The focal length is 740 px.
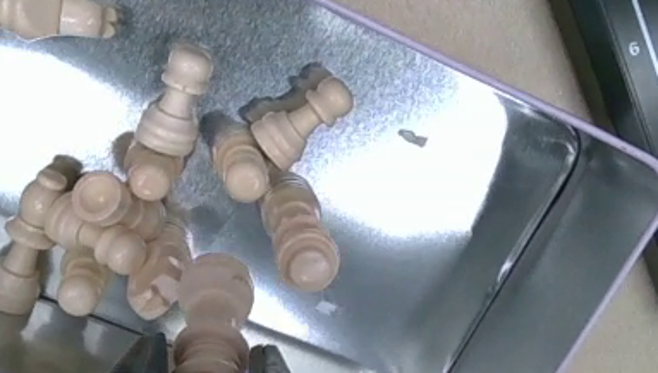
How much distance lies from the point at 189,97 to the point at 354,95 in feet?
0.16

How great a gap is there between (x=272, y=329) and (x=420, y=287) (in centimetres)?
4.8

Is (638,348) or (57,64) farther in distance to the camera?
(638,348)

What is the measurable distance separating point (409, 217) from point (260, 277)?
4.9 cm

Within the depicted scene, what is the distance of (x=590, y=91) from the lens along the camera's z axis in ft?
0.72

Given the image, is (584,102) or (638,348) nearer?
(584,102)

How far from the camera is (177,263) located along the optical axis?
193mm

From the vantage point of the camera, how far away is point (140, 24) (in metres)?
0.20

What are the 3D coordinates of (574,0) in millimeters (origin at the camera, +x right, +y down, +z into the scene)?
(63, -48, 205)

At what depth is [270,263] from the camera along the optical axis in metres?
0.23

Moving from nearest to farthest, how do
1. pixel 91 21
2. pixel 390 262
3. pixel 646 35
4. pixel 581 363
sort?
pixel 91 21
pixel 646 35
pixel 390 262
pixel 581 363

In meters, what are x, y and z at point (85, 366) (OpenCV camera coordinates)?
(-0.067, 0.050, 0.196)

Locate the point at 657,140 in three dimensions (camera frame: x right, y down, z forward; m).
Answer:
(0.090, -0.012, 0.218)

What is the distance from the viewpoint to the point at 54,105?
204 millimetres

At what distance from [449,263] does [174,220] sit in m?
0.09

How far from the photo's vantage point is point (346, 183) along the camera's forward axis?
0.731 ft

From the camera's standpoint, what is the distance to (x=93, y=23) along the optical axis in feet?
0.61

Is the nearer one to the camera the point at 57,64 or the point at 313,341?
the point at 57,64

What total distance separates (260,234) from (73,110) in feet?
0.21

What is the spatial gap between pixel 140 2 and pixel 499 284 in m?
0.14

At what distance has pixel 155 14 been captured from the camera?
20.1 centimetres

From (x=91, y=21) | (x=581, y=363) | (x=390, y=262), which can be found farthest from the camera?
(x=581, y=363)

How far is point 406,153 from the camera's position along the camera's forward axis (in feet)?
0.73
